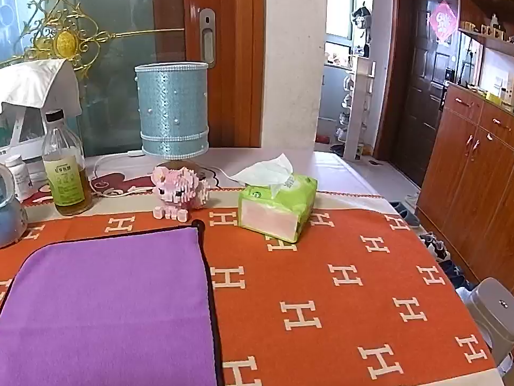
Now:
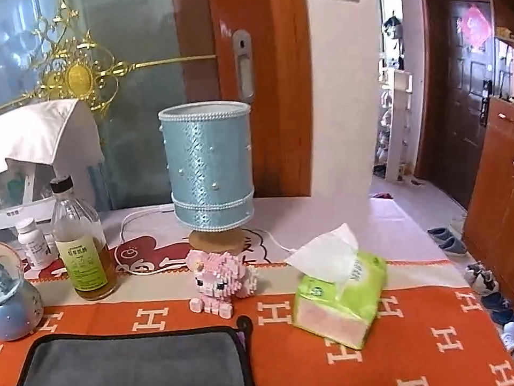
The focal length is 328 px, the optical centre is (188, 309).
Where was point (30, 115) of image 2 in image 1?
[25, 68]
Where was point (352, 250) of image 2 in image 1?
[288, 171]
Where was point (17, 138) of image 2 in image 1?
[13, 85]
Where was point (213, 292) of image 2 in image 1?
[172, 198]
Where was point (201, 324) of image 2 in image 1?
[162, 225]
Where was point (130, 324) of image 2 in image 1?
[102, 228]
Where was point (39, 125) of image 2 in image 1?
[32, 76]
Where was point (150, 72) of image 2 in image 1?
[127, 41]
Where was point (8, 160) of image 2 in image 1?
[3, 104]
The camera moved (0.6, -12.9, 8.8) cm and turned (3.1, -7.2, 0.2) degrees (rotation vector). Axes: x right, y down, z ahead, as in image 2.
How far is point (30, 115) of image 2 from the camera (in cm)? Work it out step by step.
Same point in image 1: (25, 68)
Lens distortion: too large to triangulate
Depth ≈ 48.5 cm
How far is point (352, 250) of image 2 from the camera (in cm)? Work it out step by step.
Same point in image 1: (288, 171)
Lens distortion: too large to triangulate
Depth ≈ 40.8 cm
